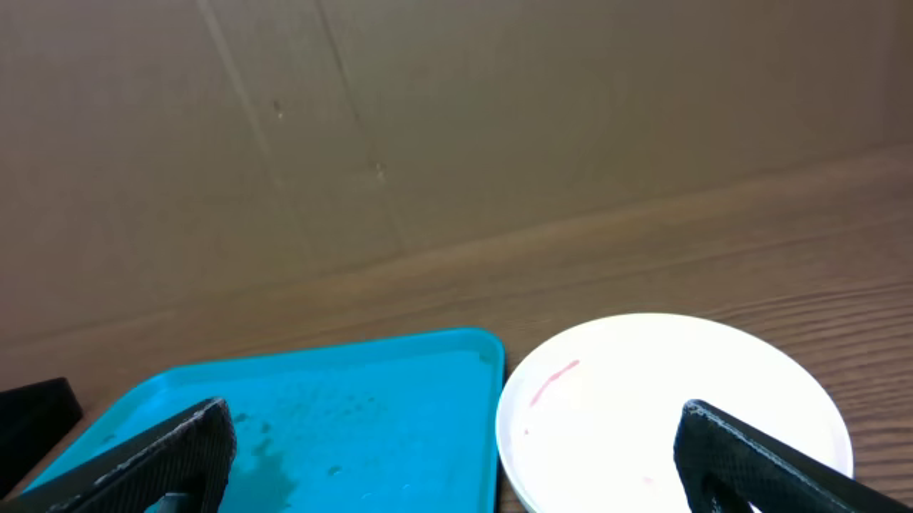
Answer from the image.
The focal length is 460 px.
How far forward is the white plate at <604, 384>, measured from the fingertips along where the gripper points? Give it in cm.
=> 18.8
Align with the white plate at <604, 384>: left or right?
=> right
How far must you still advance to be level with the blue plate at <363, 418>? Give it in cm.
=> 21.6
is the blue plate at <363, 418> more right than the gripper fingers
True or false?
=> false
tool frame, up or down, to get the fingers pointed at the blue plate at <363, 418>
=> down
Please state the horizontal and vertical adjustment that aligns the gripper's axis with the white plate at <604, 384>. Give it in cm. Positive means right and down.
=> (10.6, 14.8)
